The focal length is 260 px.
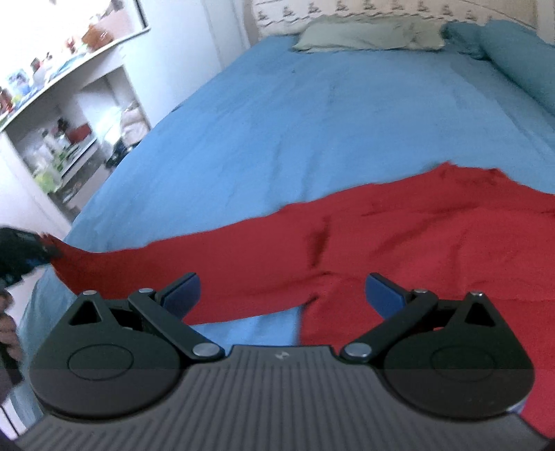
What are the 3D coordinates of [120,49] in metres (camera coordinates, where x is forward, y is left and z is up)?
(0.599, 0.556, 0.599)

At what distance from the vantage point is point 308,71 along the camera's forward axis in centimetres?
78.4

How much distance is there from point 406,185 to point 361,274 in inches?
6.39

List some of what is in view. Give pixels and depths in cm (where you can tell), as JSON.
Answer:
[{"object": "grey-green pillow", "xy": [368, 35], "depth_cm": 85.7}, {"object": "red long-sleeved garment", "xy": [399, 236], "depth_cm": 28.1}, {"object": "blue bolster", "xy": [513, 59]}, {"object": "blue bed sheet", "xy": [312, 115], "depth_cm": 53.9}]

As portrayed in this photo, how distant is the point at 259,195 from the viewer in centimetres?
37.7

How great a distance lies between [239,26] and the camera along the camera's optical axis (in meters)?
1.276

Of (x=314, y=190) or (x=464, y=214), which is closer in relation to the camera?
(x=464, y=214)

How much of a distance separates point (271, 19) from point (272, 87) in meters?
0.847

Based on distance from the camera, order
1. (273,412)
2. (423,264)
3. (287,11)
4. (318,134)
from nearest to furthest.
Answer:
(273,412) < (423,264) < (318,134) < (287,11)

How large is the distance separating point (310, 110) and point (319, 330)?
0.491 metres

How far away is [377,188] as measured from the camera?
1.115 feet

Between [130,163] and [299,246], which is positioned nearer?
[299,246]

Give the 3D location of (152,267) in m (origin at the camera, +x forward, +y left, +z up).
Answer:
(0.309, 0.173, -0.059)

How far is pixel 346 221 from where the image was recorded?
0.310 metres

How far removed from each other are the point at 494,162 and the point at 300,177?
1.216ft

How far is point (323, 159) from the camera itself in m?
0.414

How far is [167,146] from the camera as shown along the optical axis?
1.801 ft

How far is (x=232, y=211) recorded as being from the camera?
0.364 metres
